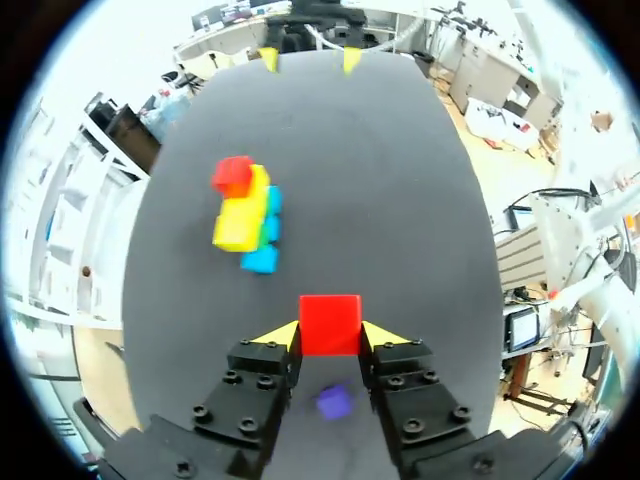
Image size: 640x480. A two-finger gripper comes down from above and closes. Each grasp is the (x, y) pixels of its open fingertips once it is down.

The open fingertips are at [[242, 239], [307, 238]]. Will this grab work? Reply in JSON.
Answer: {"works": false, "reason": "finger_hits_object"}

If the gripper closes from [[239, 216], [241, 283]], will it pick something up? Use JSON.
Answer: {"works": false, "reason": "finger_hits_object"}

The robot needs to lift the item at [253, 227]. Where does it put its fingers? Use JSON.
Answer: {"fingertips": [[217, 192], [269, 183]]}

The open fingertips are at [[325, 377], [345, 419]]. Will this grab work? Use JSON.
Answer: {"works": true}

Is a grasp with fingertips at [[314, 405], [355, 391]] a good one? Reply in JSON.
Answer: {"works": true}

